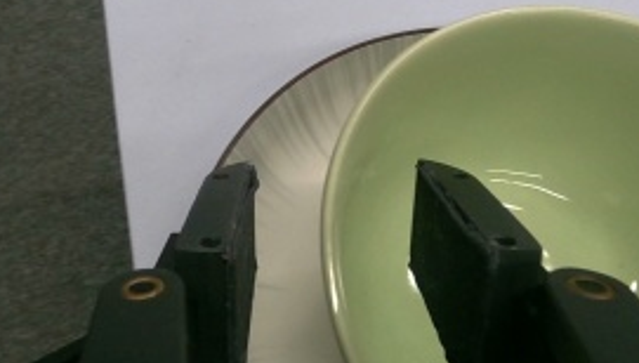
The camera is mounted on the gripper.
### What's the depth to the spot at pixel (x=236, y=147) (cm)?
Around 15.7 centimetres.

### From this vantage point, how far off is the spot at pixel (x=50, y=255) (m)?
Around 0.766 metres.

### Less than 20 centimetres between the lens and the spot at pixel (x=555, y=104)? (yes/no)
Yes.

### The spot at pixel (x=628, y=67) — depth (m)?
Around 0.137 metres.

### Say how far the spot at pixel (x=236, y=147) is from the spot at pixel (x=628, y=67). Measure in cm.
Around 10.9 centimetres.

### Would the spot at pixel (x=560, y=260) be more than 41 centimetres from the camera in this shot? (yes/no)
No.

